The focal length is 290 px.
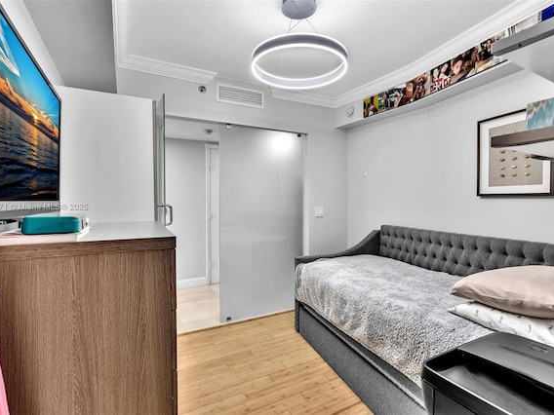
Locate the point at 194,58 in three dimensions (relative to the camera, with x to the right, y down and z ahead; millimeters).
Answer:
(-735, -1323, 2571)

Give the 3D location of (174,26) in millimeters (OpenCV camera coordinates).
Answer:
(-752, -1320, 2108)

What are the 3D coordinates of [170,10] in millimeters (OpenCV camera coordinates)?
(-711, -1313, 1920)

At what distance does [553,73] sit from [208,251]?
14.1 feet

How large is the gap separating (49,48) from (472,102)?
3455 millimetres

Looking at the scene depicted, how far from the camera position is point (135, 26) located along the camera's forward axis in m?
2.11

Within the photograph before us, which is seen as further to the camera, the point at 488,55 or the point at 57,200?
the point at 488,55

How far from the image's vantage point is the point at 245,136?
3242 mm

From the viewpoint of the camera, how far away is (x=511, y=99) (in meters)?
2.18

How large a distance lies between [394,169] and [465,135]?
2.55 feet

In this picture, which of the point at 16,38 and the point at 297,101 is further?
the point at 297,101

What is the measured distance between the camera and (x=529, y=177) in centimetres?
209

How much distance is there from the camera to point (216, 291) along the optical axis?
4259 millimetres

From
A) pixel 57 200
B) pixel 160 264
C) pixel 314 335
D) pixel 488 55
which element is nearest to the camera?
pixel 160 264

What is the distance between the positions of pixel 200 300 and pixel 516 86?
3906 millimetres

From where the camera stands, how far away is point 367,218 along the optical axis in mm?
3547

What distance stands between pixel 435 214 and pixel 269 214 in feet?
5.66

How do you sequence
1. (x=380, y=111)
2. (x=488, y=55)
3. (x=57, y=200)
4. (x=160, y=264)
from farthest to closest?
(x=380, y=111)
(x=488, y=55)
(x=57, y=200)
(x=160, y=264)

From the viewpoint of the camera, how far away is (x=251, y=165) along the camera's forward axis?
3.29 meters

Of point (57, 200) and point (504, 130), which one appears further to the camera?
point (504, 130)

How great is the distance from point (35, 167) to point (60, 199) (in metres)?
0.75

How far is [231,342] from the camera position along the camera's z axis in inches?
107

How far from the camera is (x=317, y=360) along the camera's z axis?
7.81 ft
